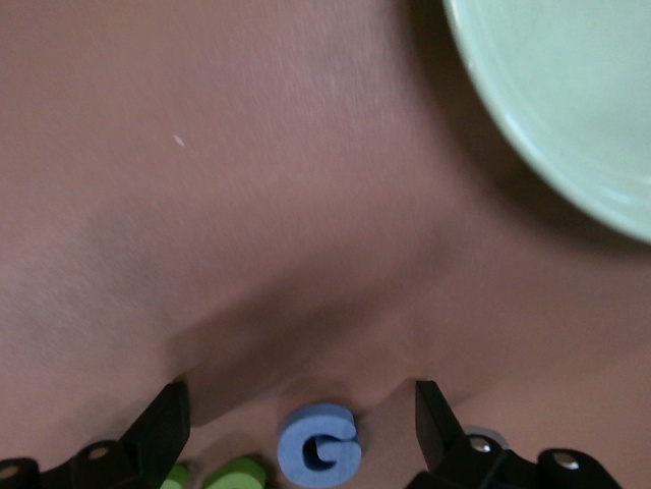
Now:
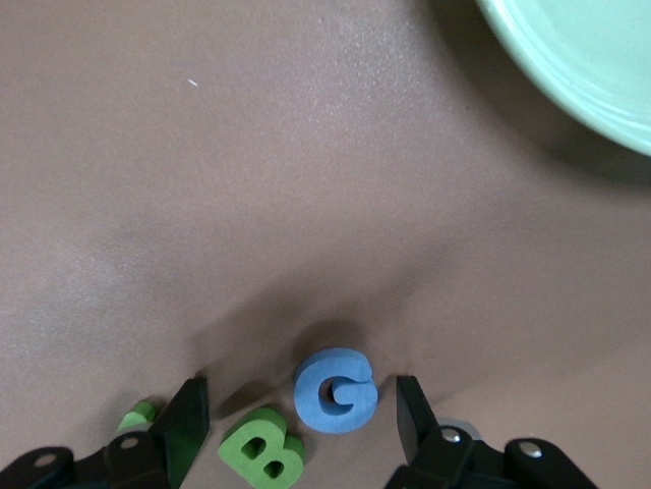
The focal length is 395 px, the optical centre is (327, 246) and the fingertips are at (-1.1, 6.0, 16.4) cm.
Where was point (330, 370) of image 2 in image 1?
[314, 428]
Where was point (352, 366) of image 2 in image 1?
[336, 424]
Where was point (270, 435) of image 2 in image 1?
[248, 487]
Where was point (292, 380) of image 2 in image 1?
[277, 434]
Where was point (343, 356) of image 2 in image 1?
[327, 413]
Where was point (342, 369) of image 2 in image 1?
[326, 427]
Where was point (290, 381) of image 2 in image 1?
[273, 434]
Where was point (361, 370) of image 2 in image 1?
[345, 428]
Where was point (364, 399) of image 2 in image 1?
[348, 457]
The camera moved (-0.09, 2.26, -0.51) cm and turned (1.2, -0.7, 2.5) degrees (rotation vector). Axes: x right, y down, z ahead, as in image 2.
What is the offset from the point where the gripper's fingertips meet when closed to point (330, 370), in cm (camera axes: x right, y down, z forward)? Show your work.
Match in image 1: (314, 428)
Lens distortion: small
Corrected for the turn = (314, 428) rotated by (-1.2, 0.7, -2.5) degrees = (327, 438)
Shift in y = 438 - 370 = 68 px
Pixels from centre = 438 - 246 = 192 px
Depth = (focal length × move down - pixels from centre × move ahead) / shift = (395 × 2.26 - 192 × (-0.51)) / 68 = (892.7 - (-97.92)) / 68 = 990.62 / 68 = 14.6 cm
Right of the camera = (x - centre x) × depth / focal length = (330 - 327) × 14.6 / 395 = 0.1 cm
Down from the camera = (y - centre y) × depth / focal length = (370 - 246) × 14.6 / 395 = 4.6 cm
From the fingertips = (right, down, depth) - fingertips = (0.1, 4.6, 14.6) - (-1.1, 6.0, 16.4) = (1.2, -1.4, -1.8) cm
If I closed now, would that point be between the fingertips? maybe
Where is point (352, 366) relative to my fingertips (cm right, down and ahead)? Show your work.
Match in image 1: (336, 424)
Lens distortion: small
Corrected for the turn = (336, 424) rotated by (-1.2, 0.7, -2.5) degrees = (349, 433)
Shift in y = 433 - 366 = 67 px
Pixels from centre = 433 - 246 = 187 px
Depth = (focal length × move down - pixels from centre × move ahead) / shift = (395 × 2.26 - 187 × (-0.51)) / 67 = (892.7 - (-95.37)) / 67 = 988.07 / 67 = 14.7 cm
Right of the camera = (x - centre x) × depth / focal length = (352 - 327) × 14.7 / 395 = 0.9 cm
Down from the camera = (y - centre y) × depth / focal length = (366 - 246) × 14.7 / 395 = 4.5 cm
From the fingertips = (right, down, depth) - fingertips = (0.9, 4.5, 14.7) - (-1.1, 6.0, 16.4) = (2.0, -1.5, -1.7) cm
If I closed now, would that point be between the fingertips? maybe
